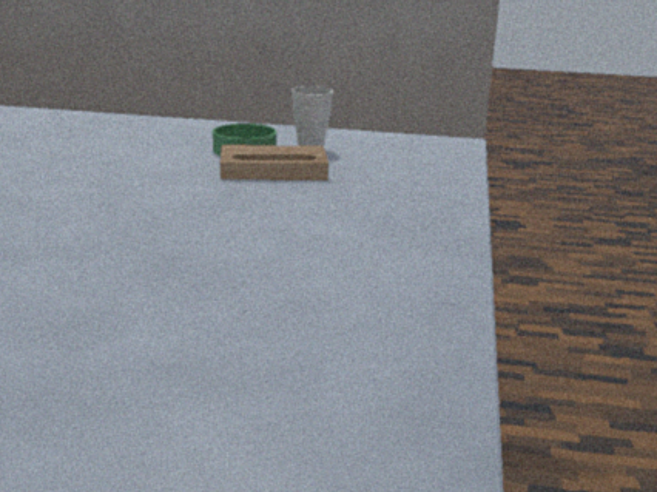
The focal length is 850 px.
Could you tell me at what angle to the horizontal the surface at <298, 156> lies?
1 deg

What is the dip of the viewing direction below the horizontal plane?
22 deg

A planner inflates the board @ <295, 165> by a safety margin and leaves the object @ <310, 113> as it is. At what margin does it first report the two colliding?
3.3 cm

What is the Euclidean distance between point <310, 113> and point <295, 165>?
10.2 cm

